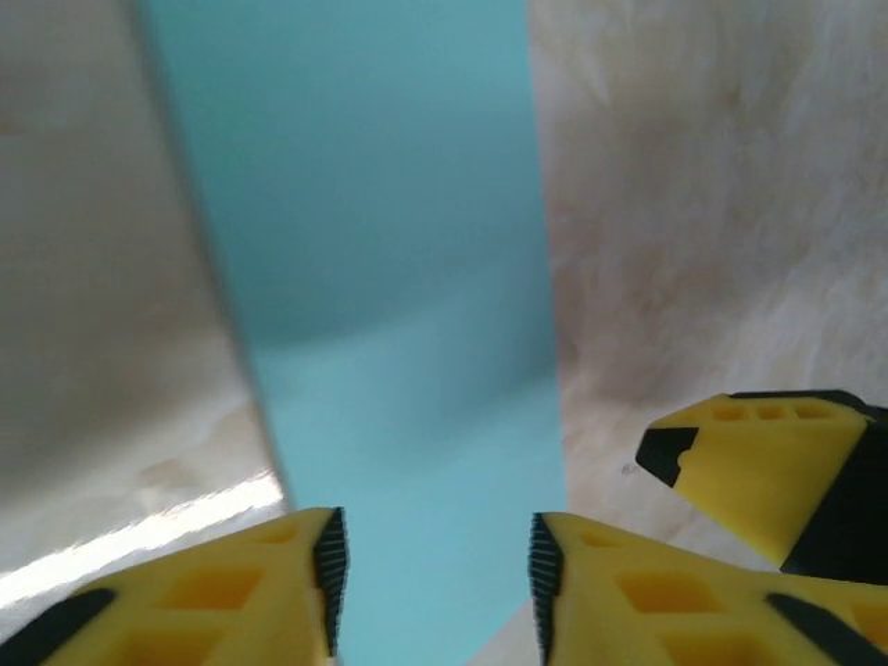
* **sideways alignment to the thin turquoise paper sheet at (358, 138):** 2 centimetres left
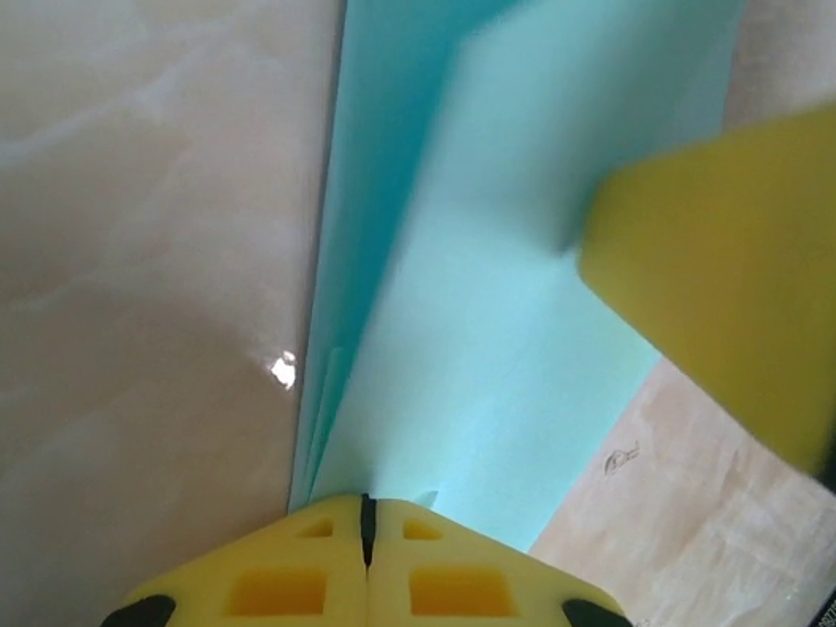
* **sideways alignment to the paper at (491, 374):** 2 centimetres right
